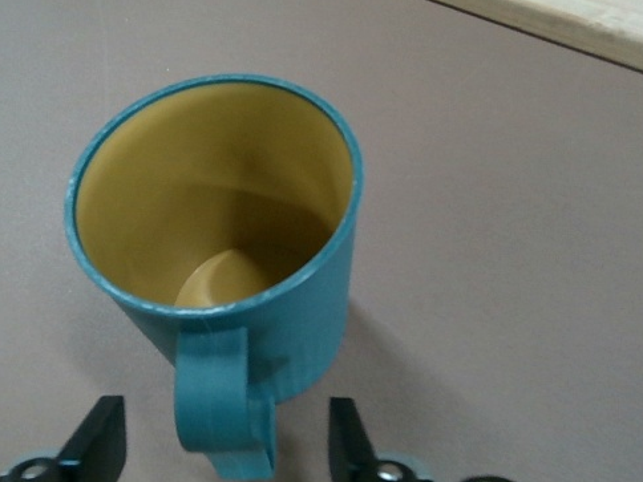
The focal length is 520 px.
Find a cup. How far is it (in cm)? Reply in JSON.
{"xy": [214, 198], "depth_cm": 20.1}
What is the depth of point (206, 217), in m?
0.208
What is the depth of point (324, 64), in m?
0.308
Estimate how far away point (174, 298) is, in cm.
22.3
